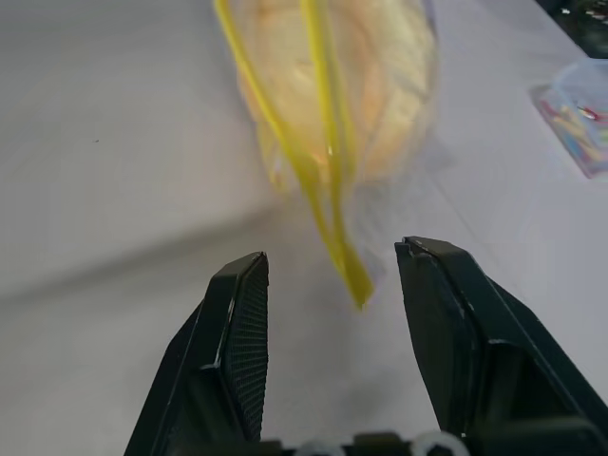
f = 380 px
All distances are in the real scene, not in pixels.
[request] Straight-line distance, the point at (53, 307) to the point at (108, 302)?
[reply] 0.017 m.
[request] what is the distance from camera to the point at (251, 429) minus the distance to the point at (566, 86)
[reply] -0.285 m.
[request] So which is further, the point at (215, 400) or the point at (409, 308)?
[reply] The point at (409, 308).
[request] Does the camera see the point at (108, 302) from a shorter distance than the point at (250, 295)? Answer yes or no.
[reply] No.
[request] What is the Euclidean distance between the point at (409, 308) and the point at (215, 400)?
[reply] 0.052 m.
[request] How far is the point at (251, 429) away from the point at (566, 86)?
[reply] 0.426 m.
